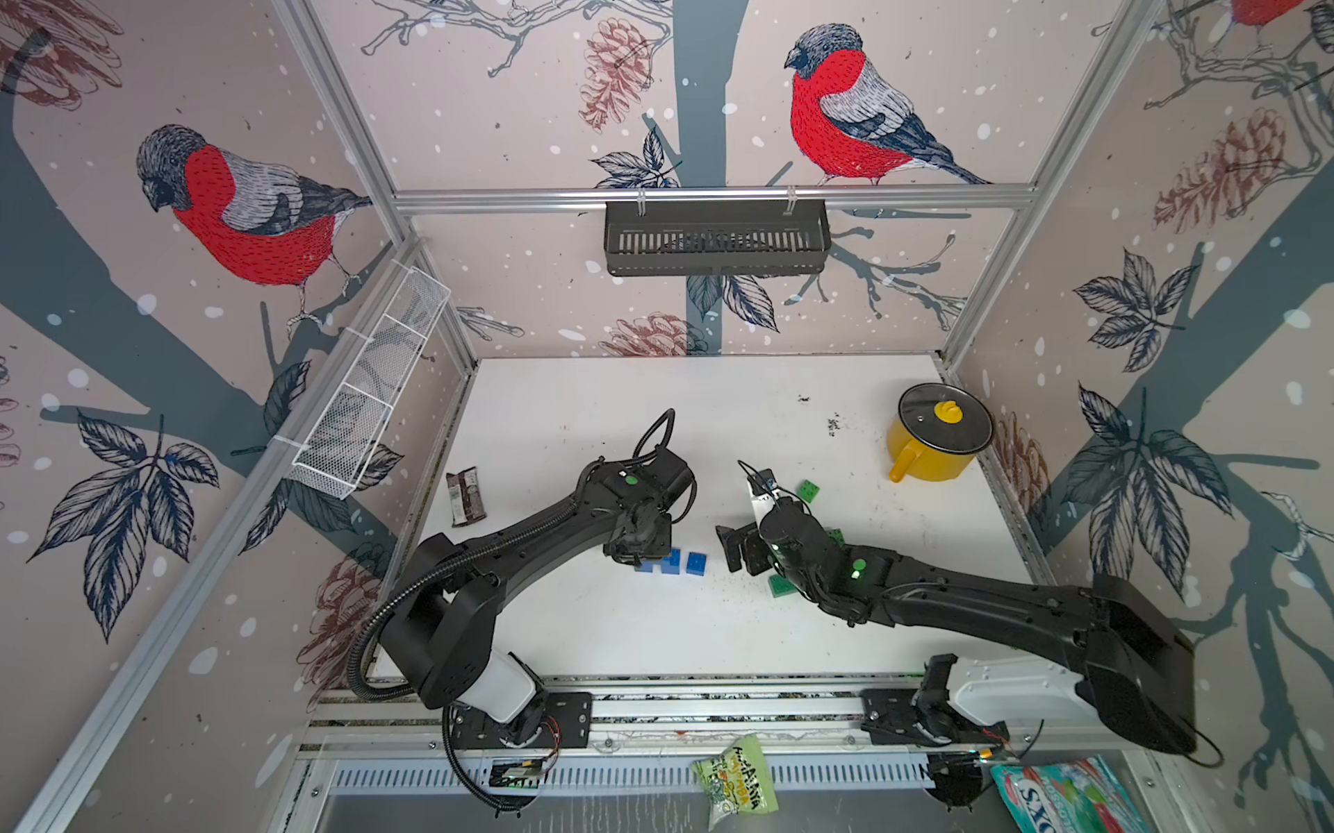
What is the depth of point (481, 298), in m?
1.139
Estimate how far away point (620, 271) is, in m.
0.926
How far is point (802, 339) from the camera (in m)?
1.238
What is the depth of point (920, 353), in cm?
125.9
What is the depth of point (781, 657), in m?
0.817
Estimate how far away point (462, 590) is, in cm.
43.0
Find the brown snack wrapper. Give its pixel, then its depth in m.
(465, 495), 0.982 m
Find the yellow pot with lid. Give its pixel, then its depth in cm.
(939, 430), 94.5 cm
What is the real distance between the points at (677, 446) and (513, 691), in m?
0.555
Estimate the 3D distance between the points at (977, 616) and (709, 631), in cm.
45.4
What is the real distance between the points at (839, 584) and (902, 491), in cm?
46.5
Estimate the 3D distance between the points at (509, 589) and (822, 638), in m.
0.581
